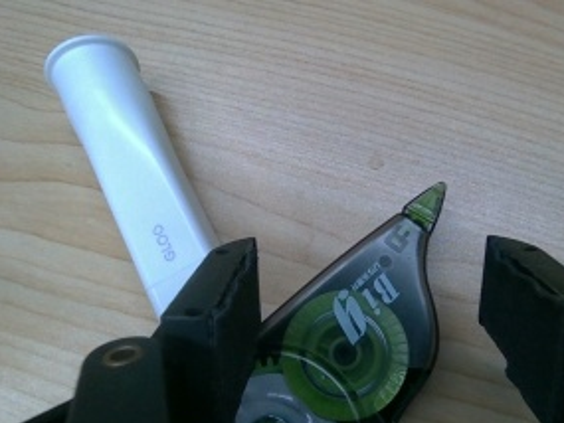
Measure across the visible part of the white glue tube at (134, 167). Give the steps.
Real span ≈ 2.1 cm
Opposite edges: (102, 183), (173, 149)
Apparent span = √((173 - 102)² + (183 - 149)²) = 79 px
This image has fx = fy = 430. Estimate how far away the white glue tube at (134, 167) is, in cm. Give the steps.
Distance from the camera = focal length × real span / apparent span = 430 × 2.1 / 79 = 11.4 cm
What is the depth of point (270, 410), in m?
0.101
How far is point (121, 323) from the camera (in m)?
0.124
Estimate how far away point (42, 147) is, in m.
0.143
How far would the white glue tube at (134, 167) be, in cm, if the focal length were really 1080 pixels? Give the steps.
Distance from the camera = focal length × real span / apparent span = 1080 × 2.1 / 79 = 28.7 cm
